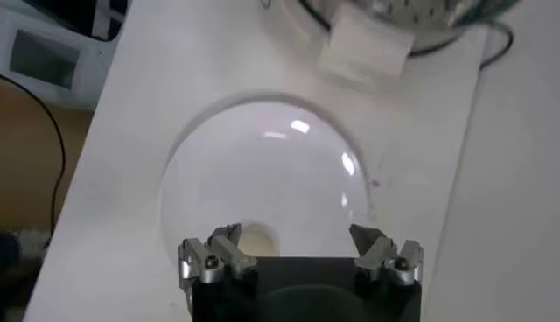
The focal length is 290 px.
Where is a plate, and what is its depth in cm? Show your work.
Pixel: (262, 176)
Opposite edges: (163, 180), (364, 176)
Size in pixels = sqrt((364 - 163)^2 + (180 - 176)^2) = 201 px
Physical size ≈ 30.5 cm
Distance from the camera = focal length * physical size / size in pixels = 290 * 30.5 / 201 = 44.0 cm
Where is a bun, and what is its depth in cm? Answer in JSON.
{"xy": [254, 237], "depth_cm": 44.2}
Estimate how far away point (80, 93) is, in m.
0.88
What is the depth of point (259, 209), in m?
0.45
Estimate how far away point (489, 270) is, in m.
0.41
